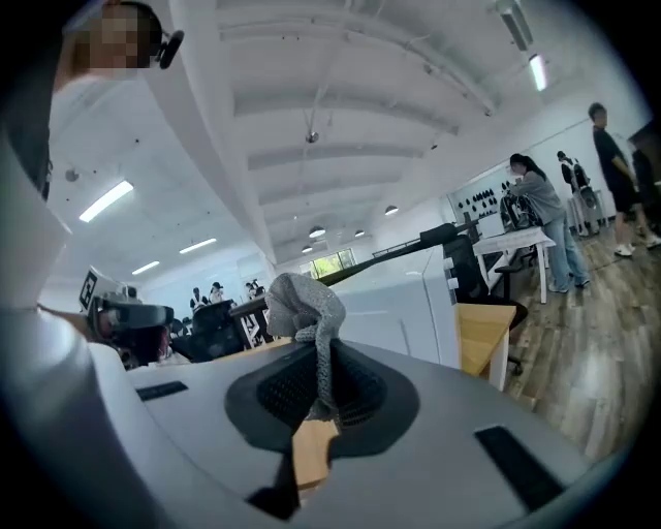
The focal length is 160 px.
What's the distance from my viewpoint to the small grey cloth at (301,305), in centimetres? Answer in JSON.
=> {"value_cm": 10.9}
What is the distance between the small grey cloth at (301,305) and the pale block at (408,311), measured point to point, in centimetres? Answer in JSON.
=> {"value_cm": 18.5}
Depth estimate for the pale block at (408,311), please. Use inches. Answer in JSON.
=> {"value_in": 8.6}
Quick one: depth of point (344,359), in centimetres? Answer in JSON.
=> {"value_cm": 8.3}
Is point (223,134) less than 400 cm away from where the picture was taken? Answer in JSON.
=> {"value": true}
